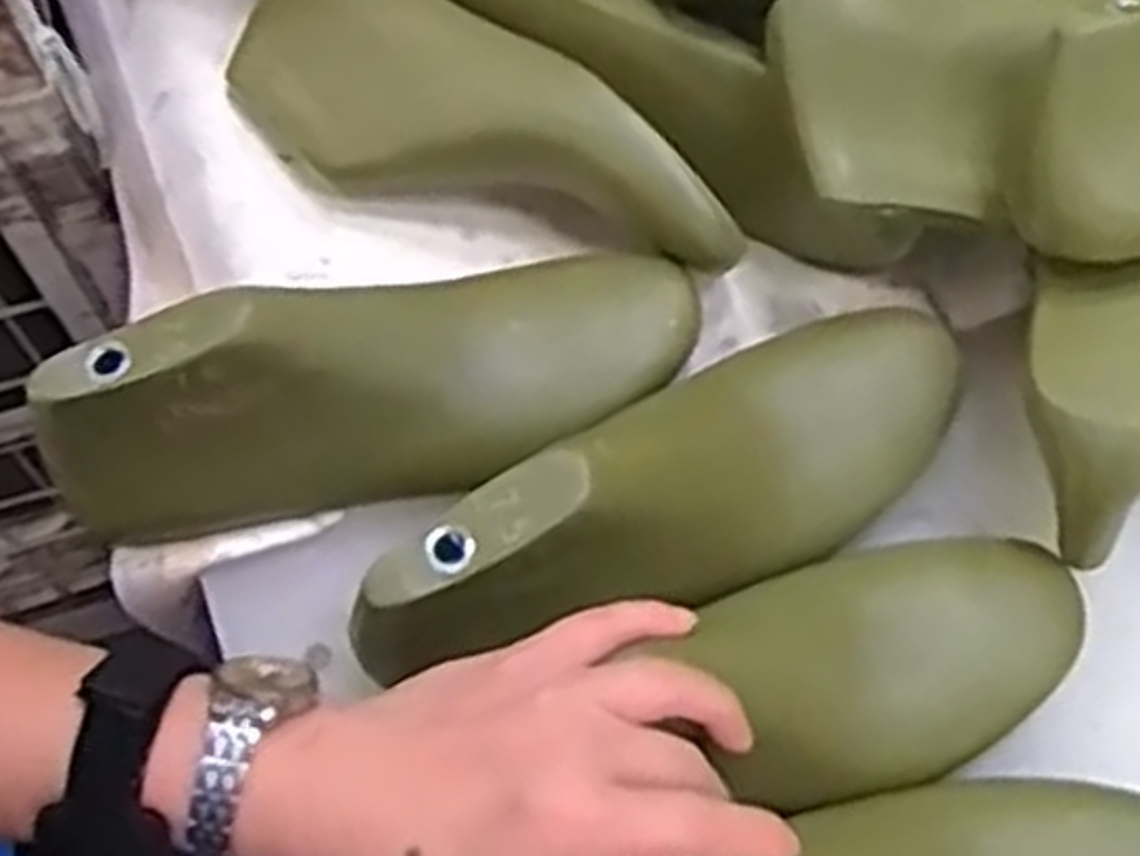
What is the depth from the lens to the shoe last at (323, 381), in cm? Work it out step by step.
Edge pixels: (39, 444), (700, 326)
Actual size across the line of sight ≈ 24.7 cm
Size in the image = √((700 − 39)² + (444 − 326)²) = 671 px
Focal length ≈ 1490 px
Distance from the camera = focal length × actual size ÷ size in the image = 1490 × 24.7 ÷ 671 = 54.8 cm
